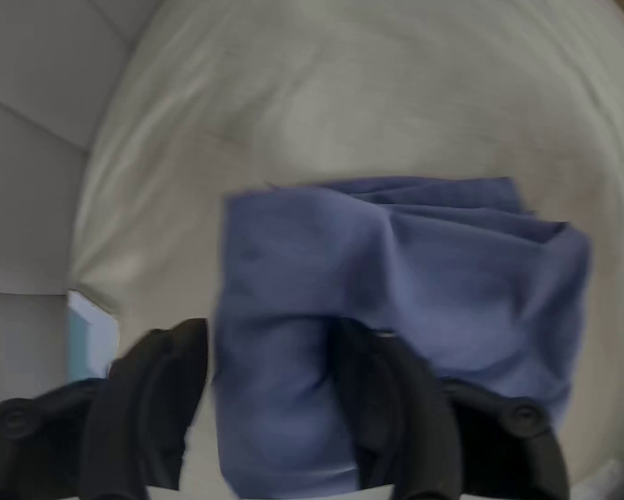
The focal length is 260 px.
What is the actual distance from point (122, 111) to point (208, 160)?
148mm

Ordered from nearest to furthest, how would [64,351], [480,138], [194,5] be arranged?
[480,138] → [64,351] → [194,5]

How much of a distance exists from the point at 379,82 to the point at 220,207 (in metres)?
0.15

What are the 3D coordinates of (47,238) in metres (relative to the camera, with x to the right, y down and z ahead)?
(-0.242, -0.001, 0.153)

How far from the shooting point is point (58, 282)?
170 millimetres

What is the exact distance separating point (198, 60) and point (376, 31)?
0.571 feet

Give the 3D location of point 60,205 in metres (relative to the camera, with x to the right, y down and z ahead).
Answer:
(-0.237, -0.035, 0.163)

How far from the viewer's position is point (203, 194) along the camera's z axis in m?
0.17

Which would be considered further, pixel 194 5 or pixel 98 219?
pixel 194 5

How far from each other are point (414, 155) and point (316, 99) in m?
0.08

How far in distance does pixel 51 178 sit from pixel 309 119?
242mm

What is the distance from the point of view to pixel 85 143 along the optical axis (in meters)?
0.18

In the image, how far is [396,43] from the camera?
0.541ft

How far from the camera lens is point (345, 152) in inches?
6.39

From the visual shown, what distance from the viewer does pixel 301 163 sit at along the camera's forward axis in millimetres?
165

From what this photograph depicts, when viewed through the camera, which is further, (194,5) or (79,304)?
(194,5)

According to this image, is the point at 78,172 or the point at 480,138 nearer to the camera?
the point at 480,138

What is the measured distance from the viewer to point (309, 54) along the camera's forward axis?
0.569ft

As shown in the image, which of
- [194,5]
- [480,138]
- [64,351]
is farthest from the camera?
[194,5]

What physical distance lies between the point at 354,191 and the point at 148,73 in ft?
0.85

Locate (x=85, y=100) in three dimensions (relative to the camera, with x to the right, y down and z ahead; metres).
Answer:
(-0.229, -0.149, 0.163)

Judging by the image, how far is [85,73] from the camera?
149 millimetres

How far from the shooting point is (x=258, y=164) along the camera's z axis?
169 millimetres
